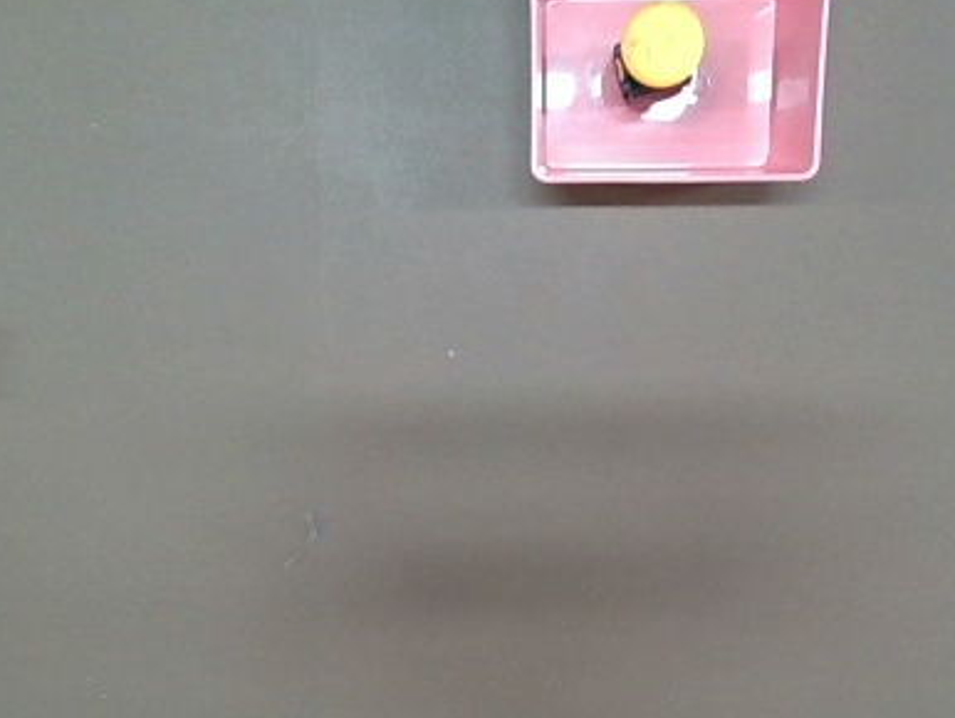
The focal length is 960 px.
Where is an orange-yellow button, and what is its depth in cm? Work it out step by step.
Position in the image: (664, 35)
Opposite edges: (663, 3), (663, 87)
Apparent size = 87 − 3 = 84 px
Real size ≈ 3.8 cm
Depth = focal length × real size / apparent size = 960 × 3.8 / 84 = 43.4 cm
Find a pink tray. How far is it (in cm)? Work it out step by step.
Position in the image: (745, 122)
Opposite edges: (533, 61), (822, 61)
Apparent size = 822 − 533 = 289 px
Real size ≈ 15.0 cm
Depth = focal length × real size / apparent size = 960 × 15.0 / 289 = 49.8 cm
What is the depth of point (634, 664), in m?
0.613
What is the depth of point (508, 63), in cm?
52.7
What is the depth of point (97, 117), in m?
0.533
